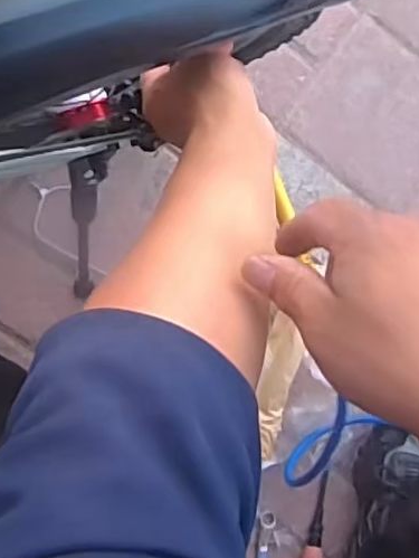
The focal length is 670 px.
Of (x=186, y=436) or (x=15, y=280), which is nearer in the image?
(x=186, y=436)

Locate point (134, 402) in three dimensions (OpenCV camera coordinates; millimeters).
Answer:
(-30, 49, 267)

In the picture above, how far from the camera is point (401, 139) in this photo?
88.8cm

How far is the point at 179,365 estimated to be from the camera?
28.5 cm

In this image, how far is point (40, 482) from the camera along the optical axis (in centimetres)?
24.0

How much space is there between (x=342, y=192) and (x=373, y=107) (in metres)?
0.124

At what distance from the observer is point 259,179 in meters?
0.410

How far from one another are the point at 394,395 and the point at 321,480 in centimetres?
59.1

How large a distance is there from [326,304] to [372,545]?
0.552 metres

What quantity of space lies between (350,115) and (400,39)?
12.3 cm

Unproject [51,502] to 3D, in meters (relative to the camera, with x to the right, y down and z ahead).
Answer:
(-0.056, 0.079, 0.234)

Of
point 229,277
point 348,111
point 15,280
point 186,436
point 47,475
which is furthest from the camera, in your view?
point 348,111

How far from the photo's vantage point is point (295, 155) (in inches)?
33.96

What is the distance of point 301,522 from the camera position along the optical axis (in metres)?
0.823

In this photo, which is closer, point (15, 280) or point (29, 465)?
point (29, 465)

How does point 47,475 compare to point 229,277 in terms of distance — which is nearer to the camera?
point 47,475

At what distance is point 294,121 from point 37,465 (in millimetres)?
688

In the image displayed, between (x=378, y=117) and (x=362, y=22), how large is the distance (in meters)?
0.123

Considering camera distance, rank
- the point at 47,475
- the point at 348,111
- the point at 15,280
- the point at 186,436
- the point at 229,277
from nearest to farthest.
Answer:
the point at 47,475 → the point at 186,436 → the point at 229,277 → the point at 15,280 → the point at 348,111

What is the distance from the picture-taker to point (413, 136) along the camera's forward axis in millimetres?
891

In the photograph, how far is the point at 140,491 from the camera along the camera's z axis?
0.248 m

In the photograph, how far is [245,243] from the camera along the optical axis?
36.7 cm

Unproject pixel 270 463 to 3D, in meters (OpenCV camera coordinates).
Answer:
(0.075, 0.224, 0.811)
